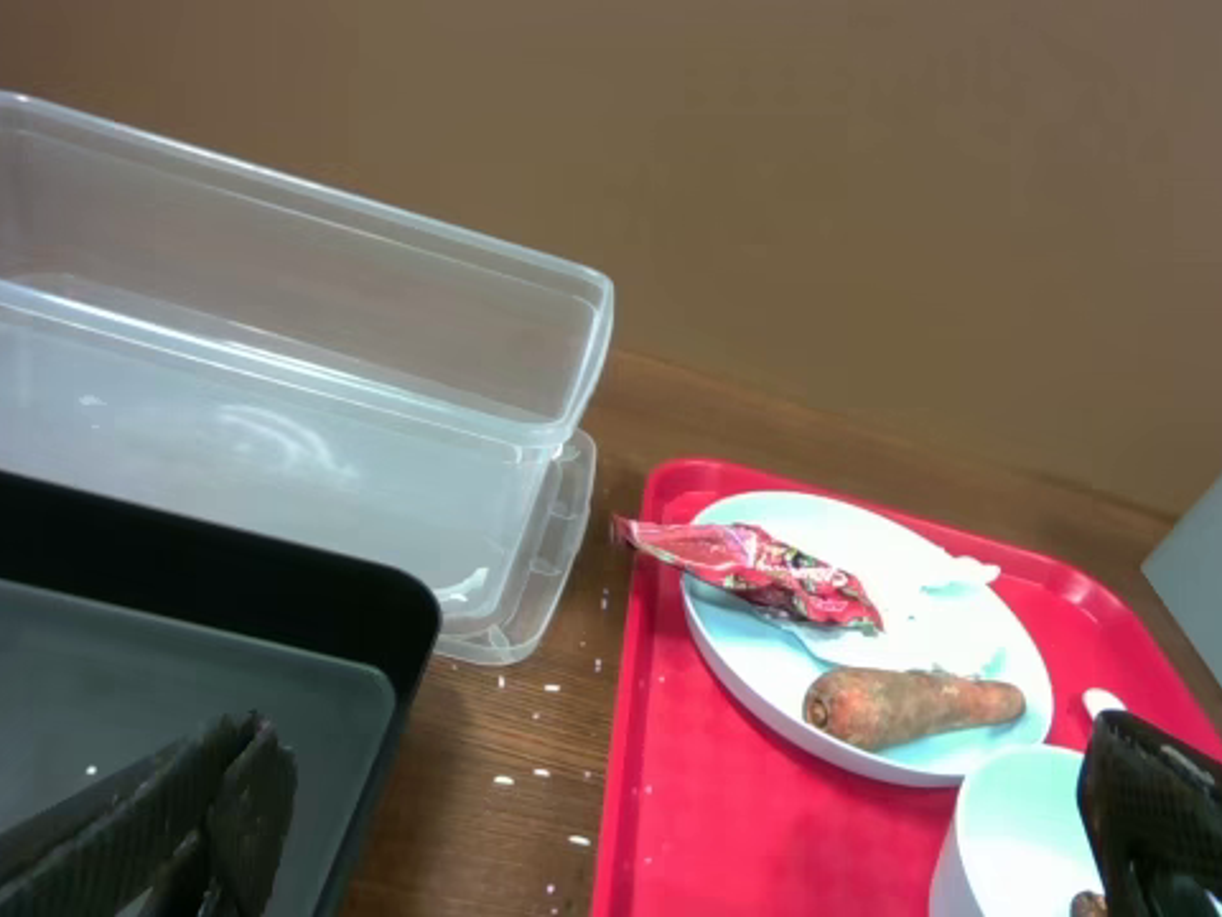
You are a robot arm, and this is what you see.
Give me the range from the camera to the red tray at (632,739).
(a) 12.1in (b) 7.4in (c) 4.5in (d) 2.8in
(a)
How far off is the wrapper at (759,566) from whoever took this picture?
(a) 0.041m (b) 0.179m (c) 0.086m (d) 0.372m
(d)
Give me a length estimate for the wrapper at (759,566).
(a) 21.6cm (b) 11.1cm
(b)
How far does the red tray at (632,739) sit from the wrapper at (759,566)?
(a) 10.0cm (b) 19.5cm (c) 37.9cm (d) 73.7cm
(a)
